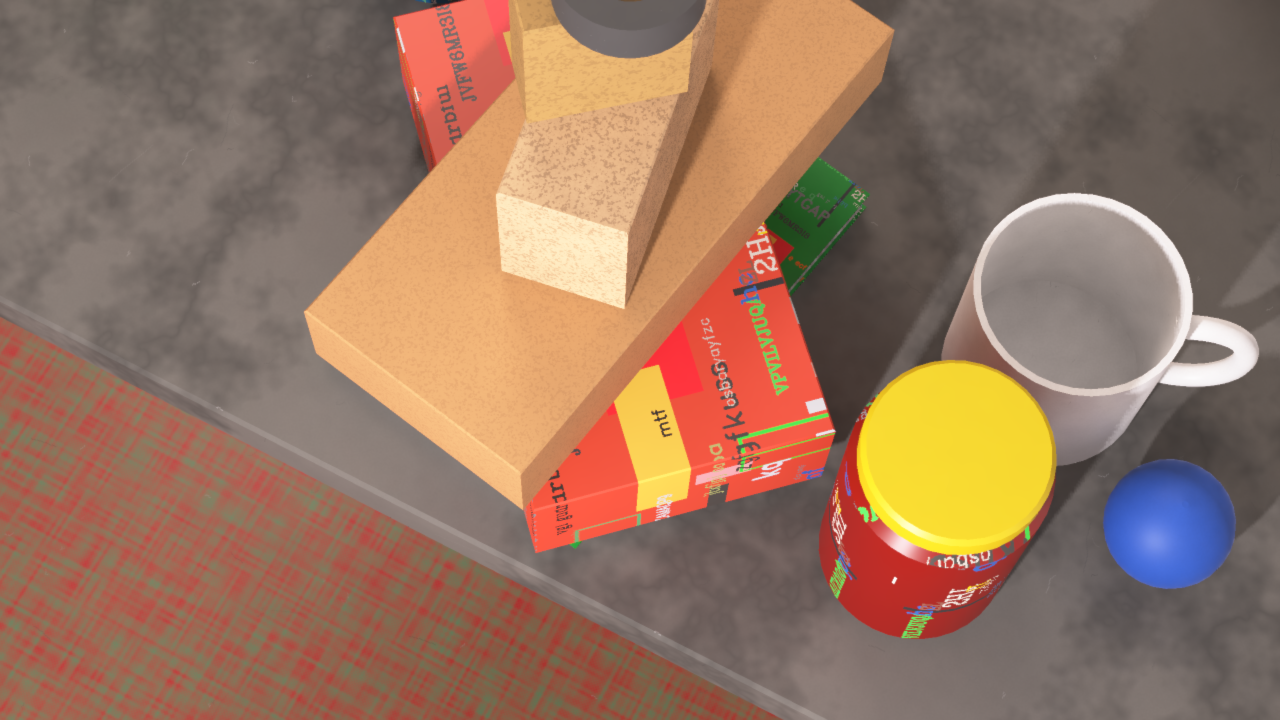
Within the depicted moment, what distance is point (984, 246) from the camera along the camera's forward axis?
928mm

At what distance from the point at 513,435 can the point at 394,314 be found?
0.222 ft

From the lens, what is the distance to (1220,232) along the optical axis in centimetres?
103.0

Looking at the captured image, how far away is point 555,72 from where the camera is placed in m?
0.798

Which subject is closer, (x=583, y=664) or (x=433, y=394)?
(x=433, y=394)

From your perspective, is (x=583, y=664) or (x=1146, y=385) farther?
(x=583, y=664)

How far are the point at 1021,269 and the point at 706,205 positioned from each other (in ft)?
0.578

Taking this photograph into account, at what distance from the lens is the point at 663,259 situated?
34.97 inches

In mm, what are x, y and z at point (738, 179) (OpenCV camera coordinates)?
(39, -71, 901)

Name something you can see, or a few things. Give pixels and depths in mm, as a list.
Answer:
- ball [1169, 523]: 925 mm

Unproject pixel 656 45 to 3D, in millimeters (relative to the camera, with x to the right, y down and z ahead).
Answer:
(5, -105, 760)

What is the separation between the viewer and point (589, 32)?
2.477 feet

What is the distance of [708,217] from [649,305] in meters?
0.044

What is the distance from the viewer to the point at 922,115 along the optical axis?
1.048m

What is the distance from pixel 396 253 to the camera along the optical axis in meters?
0.886

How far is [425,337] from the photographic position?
874 mm

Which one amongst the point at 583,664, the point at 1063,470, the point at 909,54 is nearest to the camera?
the point at 1063,470

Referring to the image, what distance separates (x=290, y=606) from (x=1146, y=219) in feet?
3.517
